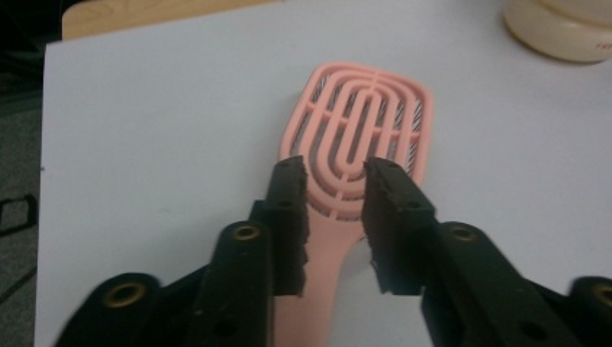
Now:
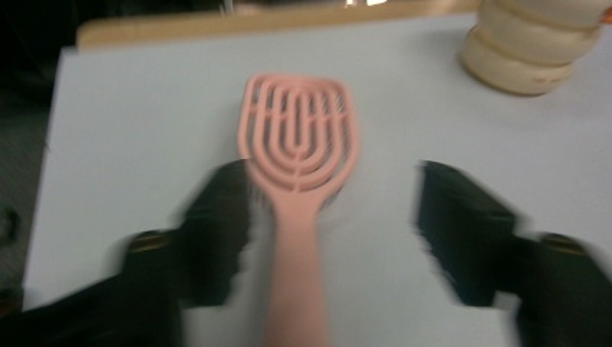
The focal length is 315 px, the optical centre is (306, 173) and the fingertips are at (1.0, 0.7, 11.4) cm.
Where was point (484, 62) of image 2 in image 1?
[534, 27]
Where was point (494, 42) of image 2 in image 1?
[548, 1]
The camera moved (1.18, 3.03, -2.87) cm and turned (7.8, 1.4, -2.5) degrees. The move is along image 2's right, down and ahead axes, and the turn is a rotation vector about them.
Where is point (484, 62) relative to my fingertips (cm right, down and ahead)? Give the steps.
Match in image 1: (534, 27)
Lens distortion: small
Without the rotation = (534, 27) rotated by (-7.8, -1.4, 2.5) degrees = (517, 87)
Shift in x = 517 - 484 = 33 px
Pixels from centre = 517 - 306 = 211 px
Depth = (focal length * move right - pixels from centre * move ahead) / shift = (315 * 1.18 - 211 * (-2.87)) / 33 = (371.7 - (-605.57)) / 33 = 977.27 / 33 = 29.6 cm
Right of the camera: about 16.9 cm
Down from the camera: about -10.5 cm
From the fingertips = (right, down, depth) - fingertips = (16.9, -10.5, 29.6) - (1.0, 0.7, 11.4) = (15.9, -11.2, 18.2) cm
Between the fingers? no
